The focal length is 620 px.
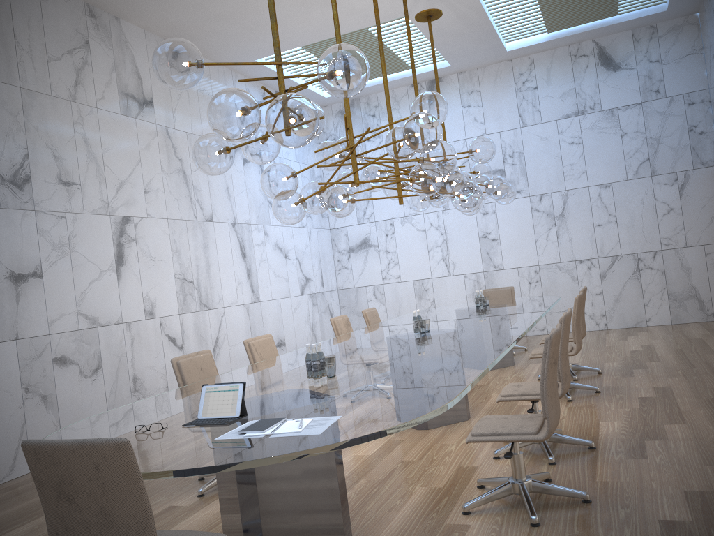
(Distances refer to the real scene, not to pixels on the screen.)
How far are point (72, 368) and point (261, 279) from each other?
3962 millimetres

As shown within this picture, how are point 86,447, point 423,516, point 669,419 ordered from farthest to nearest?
1. point 669,419
2. point 423,516
3. point 86,447

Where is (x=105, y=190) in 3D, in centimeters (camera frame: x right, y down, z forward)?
(-289, -89, 711)

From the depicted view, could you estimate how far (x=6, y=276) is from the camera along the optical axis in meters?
5.82

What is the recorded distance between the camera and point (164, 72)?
11.1 ft

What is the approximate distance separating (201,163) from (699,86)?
9.19 m

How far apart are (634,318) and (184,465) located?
32.5 feet

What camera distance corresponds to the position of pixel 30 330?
598cm

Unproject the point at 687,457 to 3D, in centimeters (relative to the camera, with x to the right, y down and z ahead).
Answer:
(213, 122, 399)

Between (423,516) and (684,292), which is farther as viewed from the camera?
(684,292)

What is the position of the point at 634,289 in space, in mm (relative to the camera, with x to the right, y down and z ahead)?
(4717, 374, 10524)

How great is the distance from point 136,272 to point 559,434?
16.9 feet

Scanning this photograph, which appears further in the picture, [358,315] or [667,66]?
[358,315]

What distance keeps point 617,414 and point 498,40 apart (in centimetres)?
696

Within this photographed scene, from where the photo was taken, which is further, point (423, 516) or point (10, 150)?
point (10, 150)

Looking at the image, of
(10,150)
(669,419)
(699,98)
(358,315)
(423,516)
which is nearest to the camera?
(423,516)

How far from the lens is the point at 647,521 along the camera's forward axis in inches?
124

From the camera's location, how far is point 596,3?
30.7 ft

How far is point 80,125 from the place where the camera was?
271 inches

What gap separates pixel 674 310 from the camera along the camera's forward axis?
1029 centimetres

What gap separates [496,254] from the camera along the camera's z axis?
11390 millimetres

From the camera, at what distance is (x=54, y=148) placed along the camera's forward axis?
652 cm

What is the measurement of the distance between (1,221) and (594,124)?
9.12 metres
